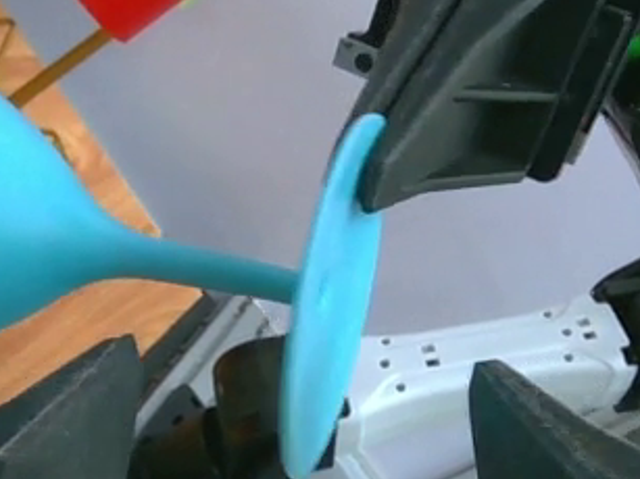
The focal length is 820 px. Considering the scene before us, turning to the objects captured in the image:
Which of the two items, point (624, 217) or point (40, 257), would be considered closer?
point (40, 257)

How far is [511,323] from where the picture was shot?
1.712ft

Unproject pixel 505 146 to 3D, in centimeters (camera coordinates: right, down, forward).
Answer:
(5.1, -2.5, 22.4)

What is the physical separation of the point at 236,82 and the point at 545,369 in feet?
1.413

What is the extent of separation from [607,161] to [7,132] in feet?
2.181

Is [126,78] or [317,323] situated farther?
[126,78]

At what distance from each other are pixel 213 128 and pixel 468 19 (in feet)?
2.092

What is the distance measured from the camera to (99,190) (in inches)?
27.49

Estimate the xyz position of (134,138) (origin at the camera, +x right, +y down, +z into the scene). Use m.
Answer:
(-0.187, -0.101, 0.820)

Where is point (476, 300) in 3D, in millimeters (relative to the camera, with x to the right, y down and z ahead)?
(155, 61, 811)

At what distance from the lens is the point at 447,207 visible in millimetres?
790

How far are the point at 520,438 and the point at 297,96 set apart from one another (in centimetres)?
68.6

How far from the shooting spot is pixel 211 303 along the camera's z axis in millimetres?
786

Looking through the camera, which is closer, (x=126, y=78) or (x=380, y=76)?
(x=380, y=76)

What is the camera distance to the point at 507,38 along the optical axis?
7.96 inches

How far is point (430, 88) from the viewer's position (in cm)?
17.4

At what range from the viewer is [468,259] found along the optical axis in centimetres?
80.1

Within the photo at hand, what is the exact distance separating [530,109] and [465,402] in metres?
0.310

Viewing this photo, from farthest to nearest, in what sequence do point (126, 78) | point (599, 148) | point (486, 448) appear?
point (126, 78)
point (599, 148)
point (486, 448)

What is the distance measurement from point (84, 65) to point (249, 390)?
1.508ft

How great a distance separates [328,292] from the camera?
0.157m

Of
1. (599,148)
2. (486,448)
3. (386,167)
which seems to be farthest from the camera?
(599,148)

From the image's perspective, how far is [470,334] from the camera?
51.6 centimetres
